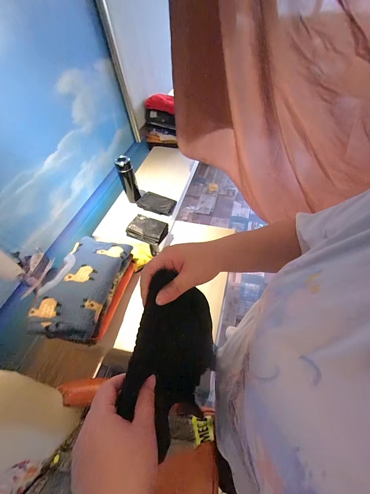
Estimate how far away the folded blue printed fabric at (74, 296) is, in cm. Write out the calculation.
Edge pixels: (95, 239), (49, 338)
Actual size ≈ 35.9 cm
Size in pixels = √((95 − 49)² + (338 − 239)²) = 109 px
Focal length ≈ 220 px
Depth = focal length × actual size ÷ size in pixels = 220 × 35.9 ÷ 109 = 72.5 cm
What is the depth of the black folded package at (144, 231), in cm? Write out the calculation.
Edge pixels: (129, 223), (166, 236)
Actual size ≈ 17.1 cm
Size in pixels = √((166 − 129)² + (236 − 223)²) = 39 px
Depth = focal length × actual size ÷ size in pixels = 220 × 17.1 ÷ 39 = 96.5 cm
